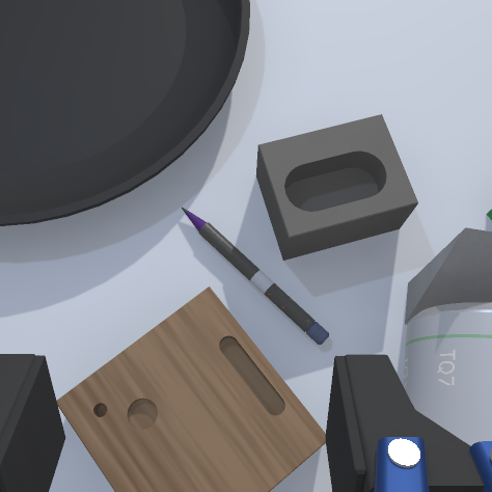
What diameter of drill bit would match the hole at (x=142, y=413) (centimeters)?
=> About 1.3 centimetres
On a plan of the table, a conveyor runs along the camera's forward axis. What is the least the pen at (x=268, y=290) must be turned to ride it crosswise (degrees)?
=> About 44°
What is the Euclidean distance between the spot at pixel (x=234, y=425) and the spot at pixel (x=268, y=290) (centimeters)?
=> About 6.7 centimetres
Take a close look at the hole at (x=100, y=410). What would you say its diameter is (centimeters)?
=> About 0.6 centimetres
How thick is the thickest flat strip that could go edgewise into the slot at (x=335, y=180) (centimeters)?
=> About 2.4 centimetres
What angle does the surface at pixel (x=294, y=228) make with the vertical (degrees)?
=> About 89°
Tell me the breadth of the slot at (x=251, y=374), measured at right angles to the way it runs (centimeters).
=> About 0.8 centimetres
